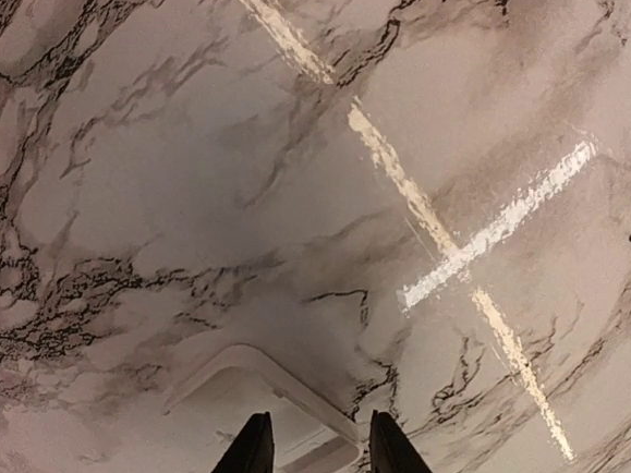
Distance, the surface at [363, 63] to the surface at [75, 182]? Measure in m.
0.079
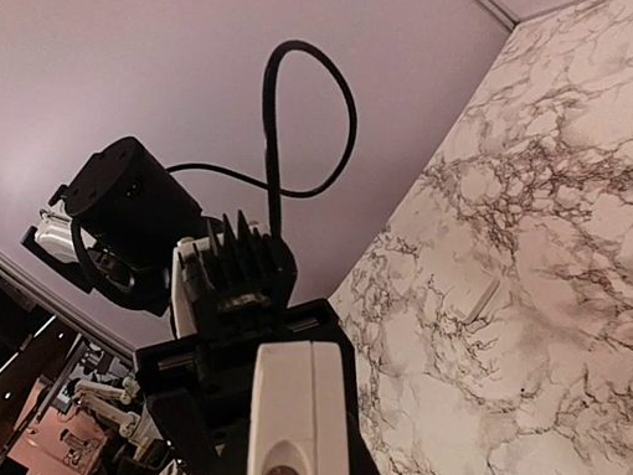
Distance, the surface at [426, 94] to the surface at [140, 122]? Measure in m.
0.541
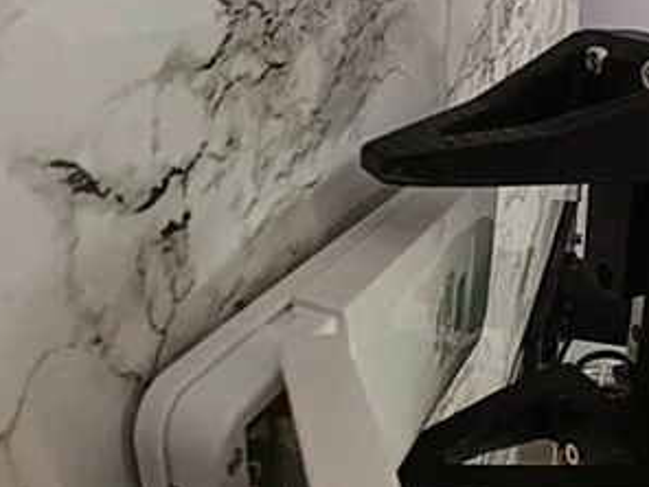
Distance, the surface at [319, 176] to the surface at [266, 82]? Measure in m.
0.029
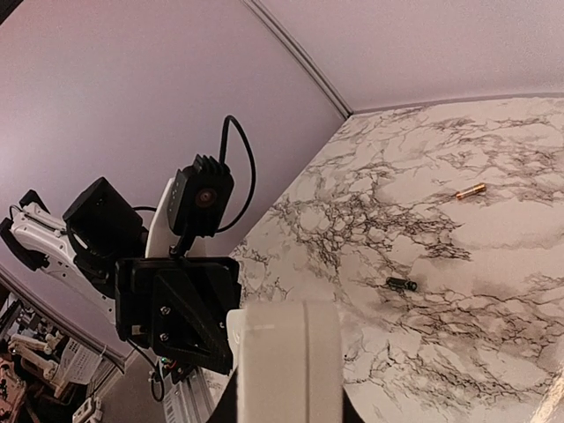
Distance, the surface at [127, 195] to the surface at [405, 220]? Measure in m.
0.627
